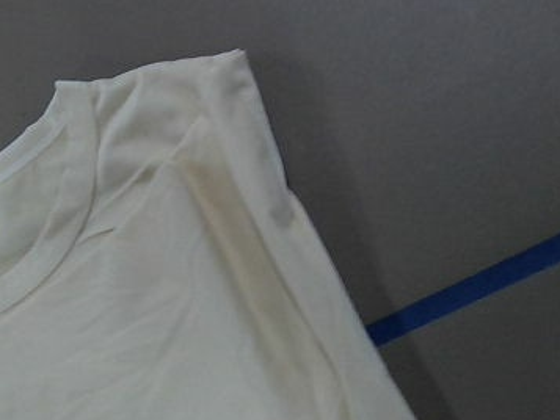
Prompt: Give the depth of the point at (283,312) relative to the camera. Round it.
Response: 0.33 m.

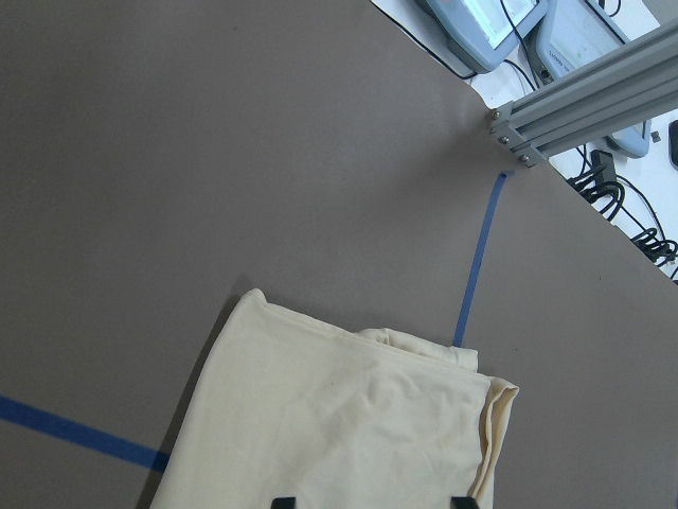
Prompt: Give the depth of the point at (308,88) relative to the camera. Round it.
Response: 0.38 m.

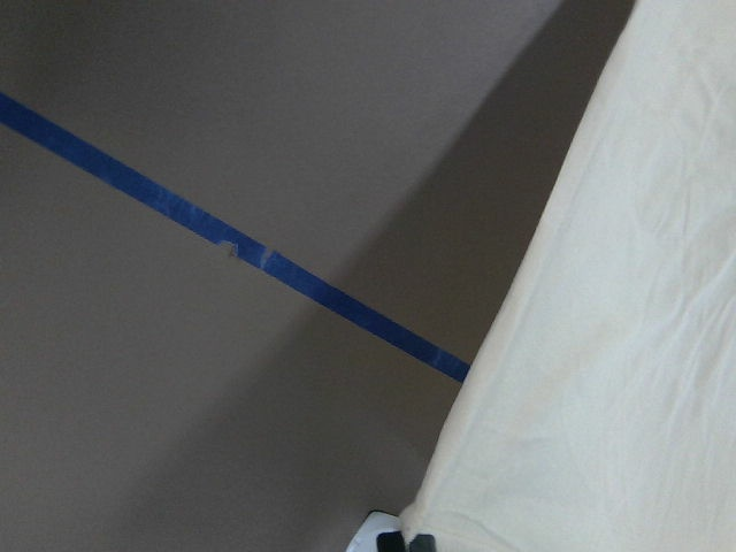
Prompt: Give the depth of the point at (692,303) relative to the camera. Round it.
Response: 0.28 m.

